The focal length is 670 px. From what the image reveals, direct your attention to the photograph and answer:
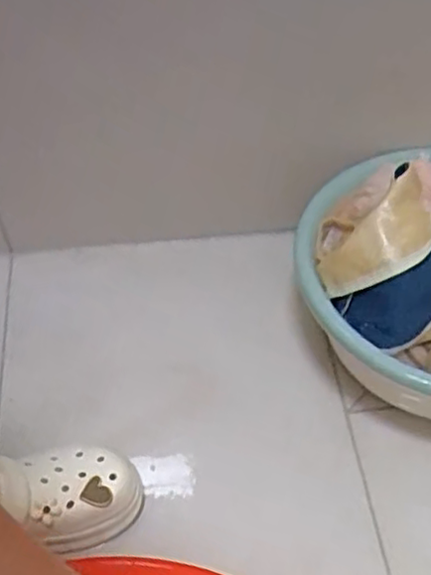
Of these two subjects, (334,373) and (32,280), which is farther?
(32,280)

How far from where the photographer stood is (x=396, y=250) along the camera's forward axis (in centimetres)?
72.4

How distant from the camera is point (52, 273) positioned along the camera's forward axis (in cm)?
98.1

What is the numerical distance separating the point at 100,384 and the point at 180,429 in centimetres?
12.5

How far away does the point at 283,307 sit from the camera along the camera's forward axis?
0.906 meters

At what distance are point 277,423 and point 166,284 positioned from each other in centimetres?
26.7

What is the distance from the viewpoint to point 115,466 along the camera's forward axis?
0.695 m

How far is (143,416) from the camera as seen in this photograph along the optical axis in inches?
33.98

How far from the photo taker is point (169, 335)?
0.933 metres

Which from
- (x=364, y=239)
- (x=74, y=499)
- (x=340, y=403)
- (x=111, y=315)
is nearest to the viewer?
(x=74, y=499)

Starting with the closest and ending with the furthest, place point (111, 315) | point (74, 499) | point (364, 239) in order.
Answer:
point (74, 499) → point (364, 239) → point (111, 315)

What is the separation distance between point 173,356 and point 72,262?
0.212 meters

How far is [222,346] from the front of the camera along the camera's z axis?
2.992 feet

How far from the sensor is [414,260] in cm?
71.6

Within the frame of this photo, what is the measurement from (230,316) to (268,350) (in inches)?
3.06

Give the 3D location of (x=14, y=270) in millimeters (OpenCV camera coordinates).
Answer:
(-290, -24, 973)

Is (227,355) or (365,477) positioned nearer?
(365,477)

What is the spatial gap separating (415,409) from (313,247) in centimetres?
22.7

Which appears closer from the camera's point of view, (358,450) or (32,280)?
(358,450)

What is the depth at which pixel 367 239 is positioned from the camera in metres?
0.737

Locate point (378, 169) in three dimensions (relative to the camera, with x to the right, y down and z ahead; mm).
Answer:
(218, -157, 923)

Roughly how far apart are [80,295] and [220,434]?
11.57 inches

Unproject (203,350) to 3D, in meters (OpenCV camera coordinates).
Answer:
(-0.017, 0.085, 0.916)
